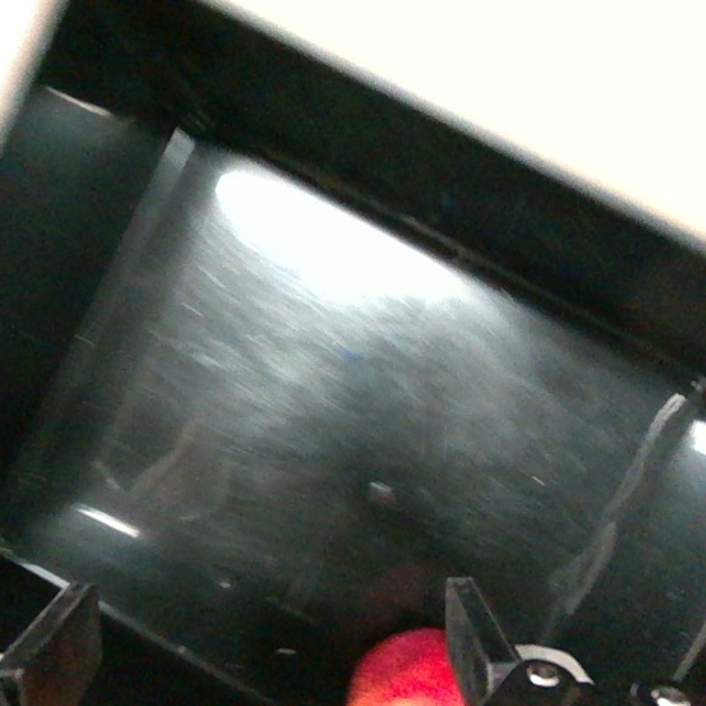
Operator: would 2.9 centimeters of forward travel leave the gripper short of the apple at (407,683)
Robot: yes
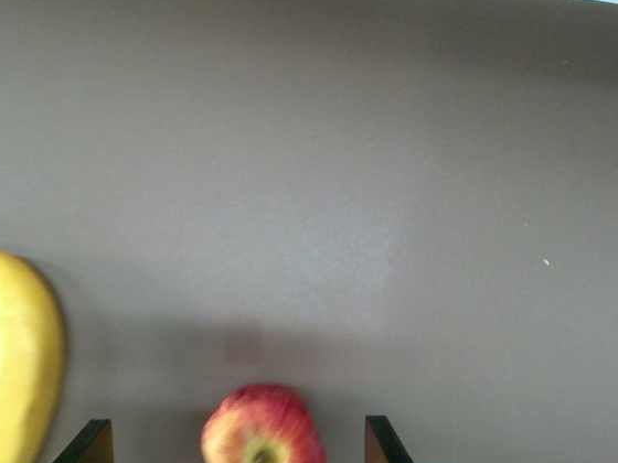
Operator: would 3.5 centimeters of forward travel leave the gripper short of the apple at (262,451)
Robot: yes
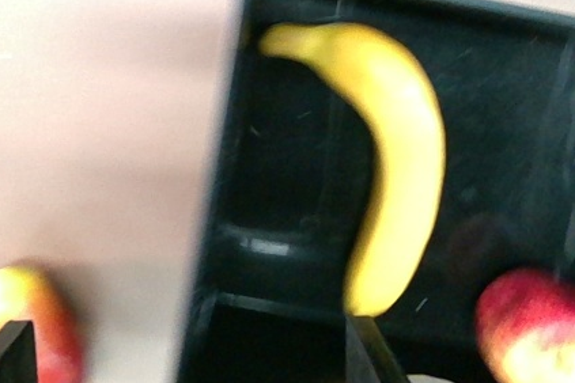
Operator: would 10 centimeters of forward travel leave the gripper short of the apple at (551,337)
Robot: yes
